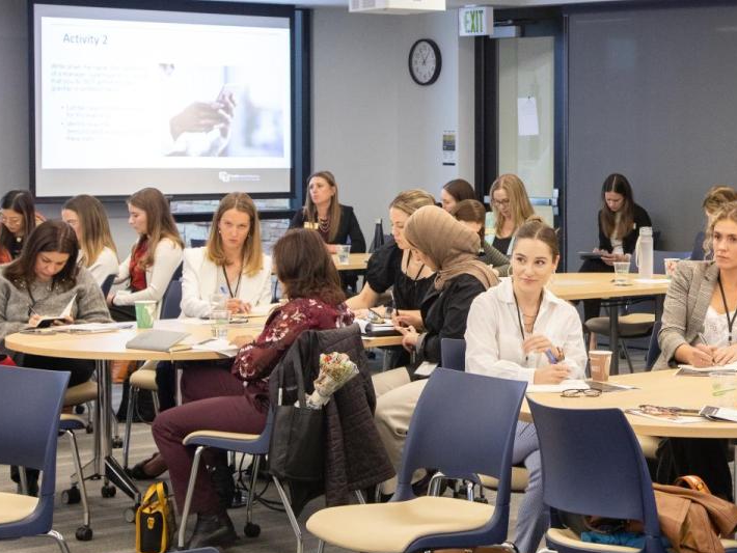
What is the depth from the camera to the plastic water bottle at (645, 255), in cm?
922.7
